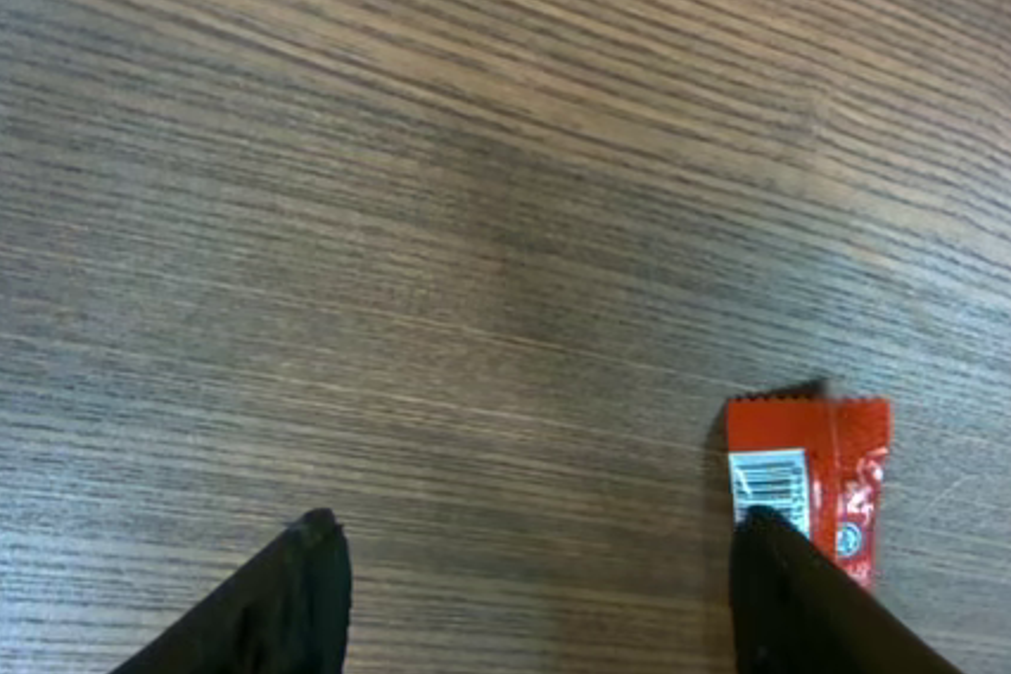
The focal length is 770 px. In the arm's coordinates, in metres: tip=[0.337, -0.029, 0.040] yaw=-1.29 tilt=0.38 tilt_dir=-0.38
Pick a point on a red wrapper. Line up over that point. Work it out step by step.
Red wrapper: at (805, 442)
Going straight down, the gripper lands at: (473, 408)
Error right in the image: about 0.070 m
Error up in the image: about -0.011 m
Image right, in the arm's axes = (cos(yaw), sin(yaw)) = (cos(-1.29), sin(-1.29)) = (0.277, -0.961)
Image up, in the arm's axes = (-sin(yaw), cos(yaw)) = (0.961, 0.277)
Move = error right * image right + error up * image up = 0.070 * (0.277, -0.961) + (-0.011) * (0.961, 0.277) = (0.009, -0.070) m
Goal = tip + move = (0.337, -0.029) + (0.009, -0.070) = (0.346, -0.099) m
Distance to move = sqrt(0.009^2 + (-0.070)^2) = 0.071 m
Lined up before moving (within 0.02 m)? 0.071 >= 0.02, so no
